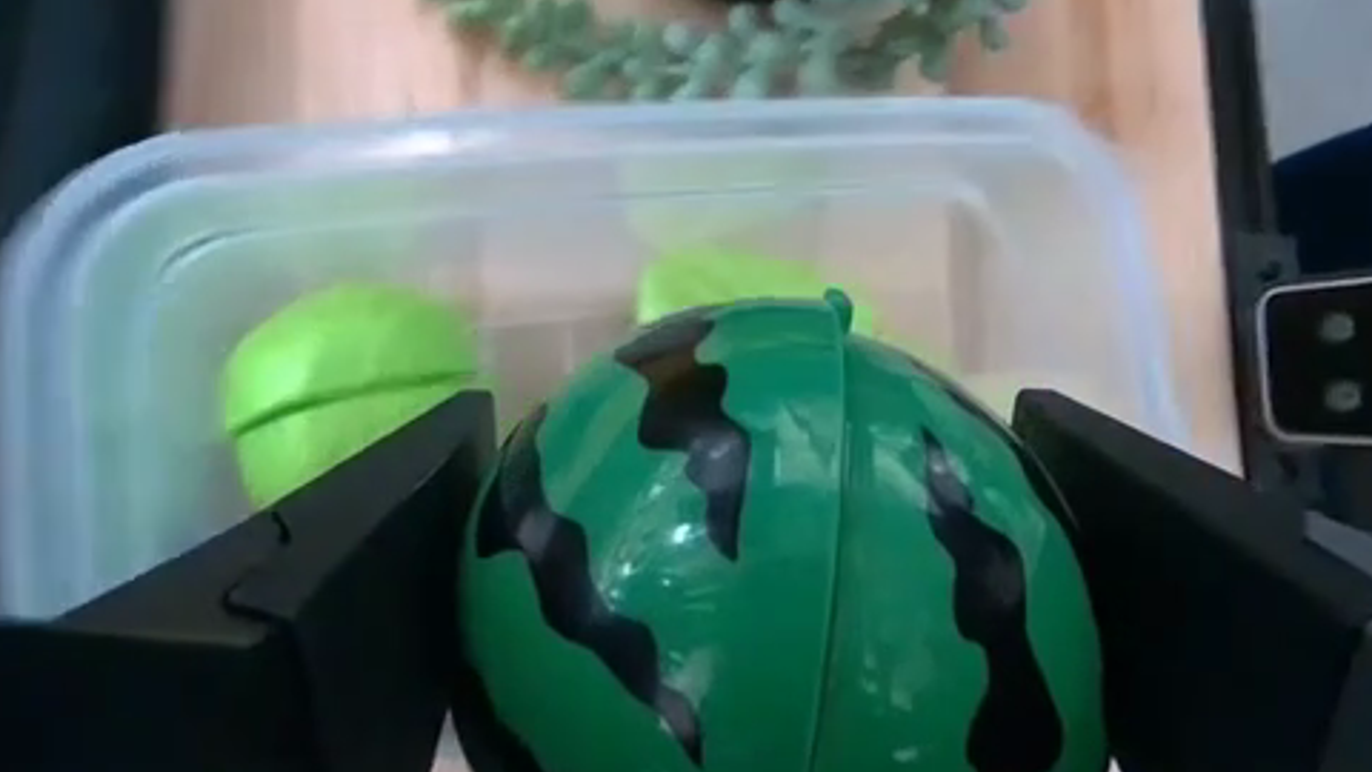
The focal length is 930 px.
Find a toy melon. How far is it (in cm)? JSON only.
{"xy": [776, 544], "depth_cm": 7.1}
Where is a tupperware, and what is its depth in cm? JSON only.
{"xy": [84, 301], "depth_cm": 11.6}
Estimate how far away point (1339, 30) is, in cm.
153.8
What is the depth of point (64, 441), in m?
0.113
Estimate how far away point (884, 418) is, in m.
0.078
